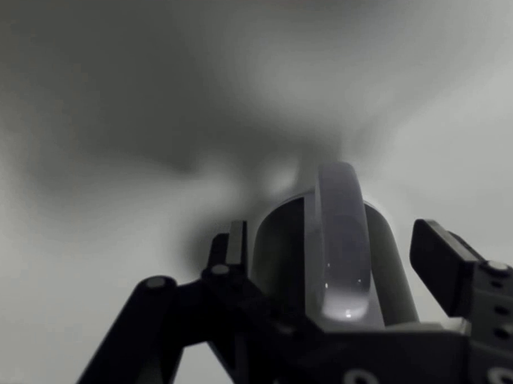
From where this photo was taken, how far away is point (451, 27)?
I'd say 16.1 cm.

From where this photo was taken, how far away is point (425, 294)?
I'd say 27.4 cm.

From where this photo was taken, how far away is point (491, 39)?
I'd say 16.3 cm.

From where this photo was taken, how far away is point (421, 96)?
I'd say 18.1 cm.

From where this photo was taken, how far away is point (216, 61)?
I'd say 17.8 cm.

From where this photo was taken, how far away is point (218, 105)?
I'd say 19.2 cm.

